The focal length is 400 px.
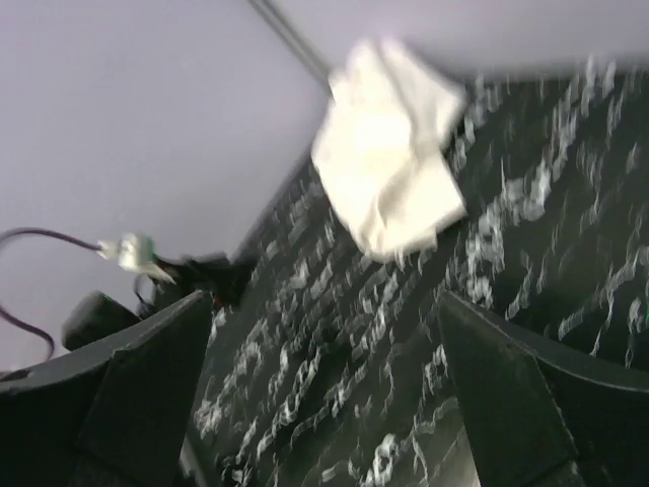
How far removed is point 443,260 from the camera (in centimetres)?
47.6

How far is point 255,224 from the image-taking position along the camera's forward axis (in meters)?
0.83

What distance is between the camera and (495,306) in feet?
1.32

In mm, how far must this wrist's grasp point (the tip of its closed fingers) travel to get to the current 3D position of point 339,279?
432

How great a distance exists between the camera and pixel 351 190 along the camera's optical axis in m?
0.63

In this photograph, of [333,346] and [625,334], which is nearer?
[625,334]

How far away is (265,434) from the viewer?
1.708ft

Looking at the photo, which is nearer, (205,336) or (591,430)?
(591,430)

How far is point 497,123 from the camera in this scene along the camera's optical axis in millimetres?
530

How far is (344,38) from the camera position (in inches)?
29.31

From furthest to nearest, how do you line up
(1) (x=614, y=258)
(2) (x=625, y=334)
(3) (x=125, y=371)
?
(1) (x=614, y=258) > (2) (x=625, y=334) > (3) (x=125, y=371)

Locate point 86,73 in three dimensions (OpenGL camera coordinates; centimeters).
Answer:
(-39.7, 28.5, -64.3)

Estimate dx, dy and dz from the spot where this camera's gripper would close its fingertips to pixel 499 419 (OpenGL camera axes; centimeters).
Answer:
(4.4, -2.3, 5.1)

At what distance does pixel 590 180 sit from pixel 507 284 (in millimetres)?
138

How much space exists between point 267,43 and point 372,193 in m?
0.44

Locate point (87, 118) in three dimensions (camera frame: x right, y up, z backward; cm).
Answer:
(-40.5, 21.8, -66.1)

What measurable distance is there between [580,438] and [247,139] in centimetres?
82.7

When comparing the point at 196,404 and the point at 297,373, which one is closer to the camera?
the point at 297,373

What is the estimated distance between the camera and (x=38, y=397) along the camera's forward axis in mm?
60

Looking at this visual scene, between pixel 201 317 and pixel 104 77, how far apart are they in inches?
27.21

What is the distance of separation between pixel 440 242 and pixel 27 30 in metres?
0.68

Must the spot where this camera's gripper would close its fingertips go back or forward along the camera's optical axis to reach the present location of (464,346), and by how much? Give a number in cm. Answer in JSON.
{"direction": "back", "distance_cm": 2.8}

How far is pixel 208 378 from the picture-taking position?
668 mm

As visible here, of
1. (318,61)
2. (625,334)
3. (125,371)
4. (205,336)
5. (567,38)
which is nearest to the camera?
(125,371)

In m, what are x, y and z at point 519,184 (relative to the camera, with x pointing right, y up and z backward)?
(0.222, 0.074, -0.458)

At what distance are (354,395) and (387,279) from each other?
0.15 meters

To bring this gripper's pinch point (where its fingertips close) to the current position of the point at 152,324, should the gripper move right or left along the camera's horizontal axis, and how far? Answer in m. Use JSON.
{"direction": "left", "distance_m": 0.047}
